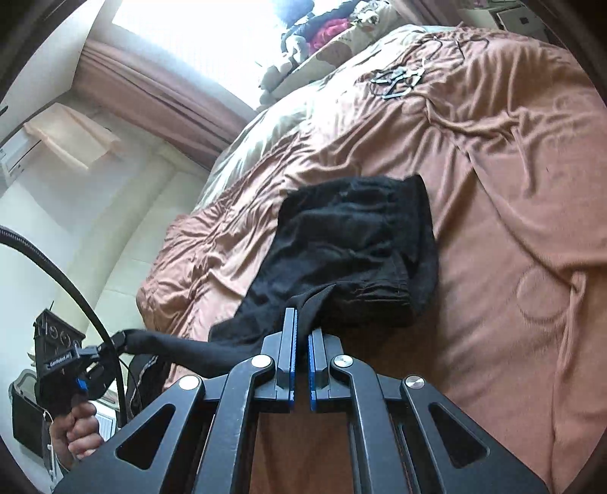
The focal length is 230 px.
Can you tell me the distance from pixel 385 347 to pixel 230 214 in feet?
2.447

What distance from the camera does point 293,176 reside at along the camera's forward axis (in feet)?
1.562

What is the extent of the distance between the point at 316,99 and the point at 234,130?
76.0 cm

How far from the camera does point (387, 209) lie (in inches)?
8.97

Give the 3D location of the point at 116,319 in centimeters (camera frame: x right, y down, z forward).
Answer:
(-92.1, 29.5, 89.2)

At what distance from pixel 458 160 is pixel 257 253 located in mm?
386

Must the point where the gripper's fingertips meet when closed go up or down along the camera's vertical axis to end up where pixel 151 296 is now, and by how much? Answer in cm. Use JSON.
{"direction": "down", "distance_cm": 9.7}

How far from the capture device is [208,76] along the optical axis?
45.86 inches

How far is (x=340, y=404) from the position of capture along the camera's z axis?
6.9 cm

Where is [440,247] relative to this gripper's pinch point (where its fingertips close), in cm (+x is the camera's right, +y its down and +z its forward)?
(11.6, -4.6, 4.9)

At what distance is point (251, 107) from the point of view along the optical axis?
1.312 metres

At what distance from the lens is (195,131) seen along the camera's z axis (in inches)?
51.45

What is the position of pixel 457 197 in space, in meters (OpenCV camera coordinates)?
(0.142, -0.057, 0.181)

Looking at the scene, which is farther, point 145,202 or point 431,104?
point 145,202

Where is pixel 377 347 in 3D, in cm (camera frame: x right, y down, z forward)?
(6.2, 7.2, 18.1)

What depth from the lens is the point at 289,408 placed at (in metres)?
0.069

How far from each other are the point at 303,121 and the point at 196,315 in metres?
0.675

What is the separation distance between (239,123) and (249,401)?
62.80 inches

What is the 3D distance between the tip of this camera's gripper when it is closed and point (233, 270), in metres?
0.425

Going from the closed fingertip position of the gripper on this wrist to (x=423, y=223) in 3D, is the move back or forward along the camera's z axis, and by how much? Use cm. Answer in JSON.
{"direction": "forward", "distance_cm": 6.1}

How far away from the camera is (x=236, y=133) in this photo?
4.310 ft

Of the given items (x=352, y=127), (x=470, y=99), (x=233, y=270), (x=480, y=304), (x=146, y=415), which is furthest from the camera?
(x=233, y=270)

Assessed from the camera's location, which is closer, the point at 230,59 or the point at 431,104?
the point at 431,104

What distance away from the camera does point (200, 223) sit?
96.7cm

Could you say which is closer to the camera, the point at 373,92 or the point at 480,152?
the point at 480,152

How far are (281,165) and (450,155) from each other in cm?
48.6

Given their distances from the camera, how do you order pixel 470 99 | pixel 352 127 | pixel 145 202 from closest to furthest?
pixel 470 99 → pixel 352 127 → pixel 145 202
